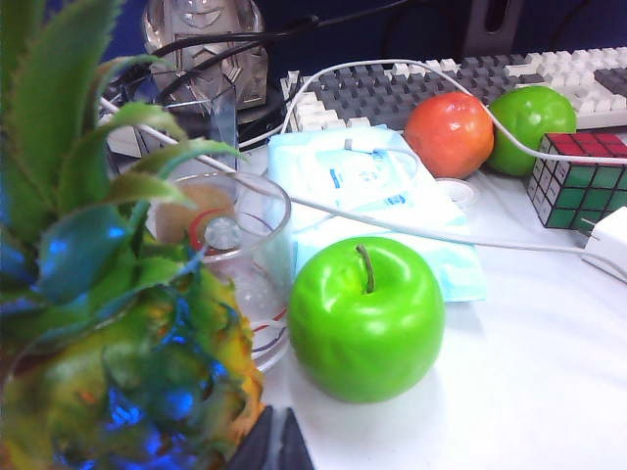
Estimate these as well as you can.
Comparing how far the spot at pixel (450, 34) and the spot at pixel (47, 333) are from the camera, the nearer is the spot at pixel (47, 333).
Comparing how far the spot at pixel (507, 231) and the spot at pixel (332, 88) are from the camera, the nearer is the spot at pixel (507, 231).
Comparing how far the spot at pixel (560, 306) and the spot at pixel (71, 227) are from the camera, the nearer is the spot at pixel (71, 227).
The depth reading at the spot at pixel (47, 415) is 11.1 cm.
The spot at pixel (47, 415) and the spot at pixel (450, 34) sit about 57.4 cm from each other.
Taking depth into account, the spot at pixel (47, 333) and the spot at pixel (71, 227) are 3.0 cm apart.
